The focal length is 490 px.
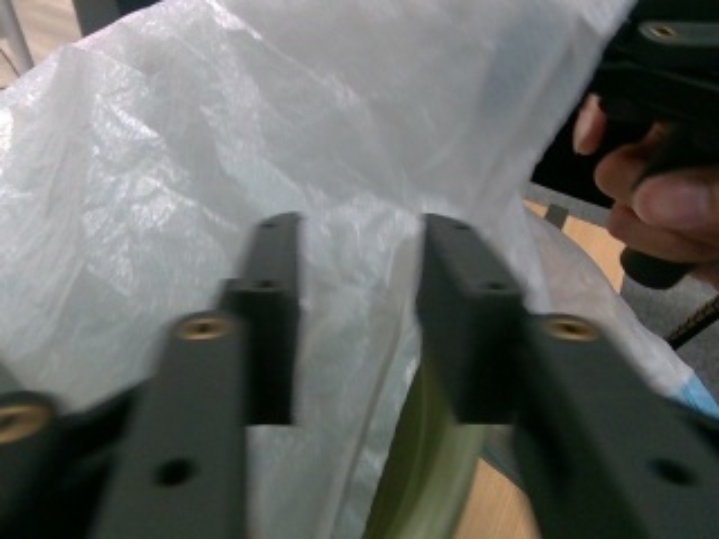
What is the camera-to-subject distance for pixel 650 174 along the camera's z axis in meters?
0.152

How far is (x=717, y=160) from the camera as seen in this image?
141 millimetres

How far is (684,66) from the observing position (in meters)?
0.120

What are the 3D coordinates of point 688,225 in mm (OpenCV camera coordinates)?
(98, -13, 151)

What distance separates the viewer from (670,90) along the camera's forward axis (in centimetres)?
12.3

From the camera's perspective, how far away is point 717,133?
0.125m

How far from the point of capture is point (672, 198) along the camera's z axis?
0.146 m

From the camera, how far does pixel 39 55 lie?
210.4 cm

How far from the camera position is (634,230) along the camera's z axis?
0.612ft

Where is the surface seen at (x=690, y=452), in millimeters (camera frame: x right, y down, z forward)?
(35, 19, 53)

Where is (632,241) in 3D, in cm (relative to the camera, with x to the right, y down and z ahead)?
(10.4, -1.1, 19.1)

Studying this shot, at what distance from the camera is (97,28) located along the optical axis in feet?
5.879
